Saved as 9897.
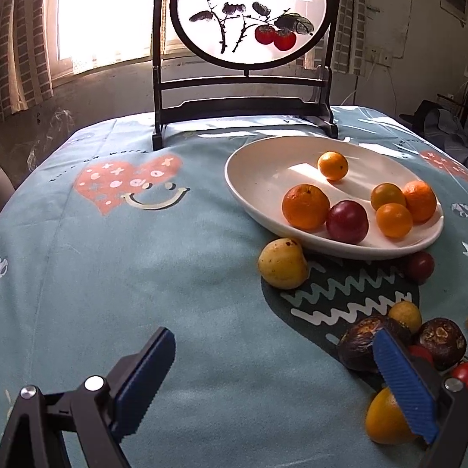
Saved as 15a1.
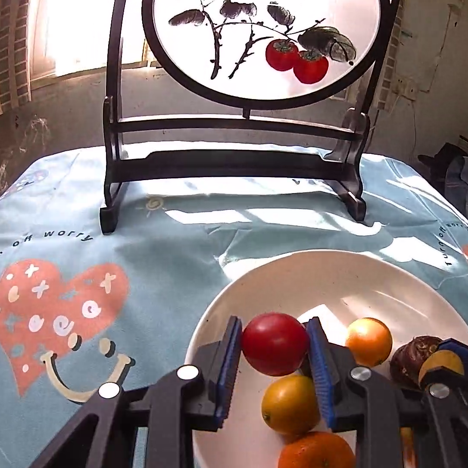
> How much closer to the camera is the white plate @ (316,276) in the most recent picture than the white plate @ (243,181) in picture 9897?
1.9 inches
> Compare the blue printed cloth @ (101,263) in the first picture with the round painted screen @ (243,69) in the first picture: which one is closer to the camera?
The blue printed cloth
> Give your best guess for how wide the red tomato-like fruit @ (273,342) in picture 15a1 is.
1.1 inches
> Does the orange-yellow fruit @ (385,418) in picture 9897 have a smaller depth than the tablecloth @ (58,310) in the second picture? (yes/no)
Yes
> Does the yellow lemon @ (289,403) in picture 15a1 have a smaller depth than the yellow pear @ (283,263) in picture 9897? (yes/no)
Yes
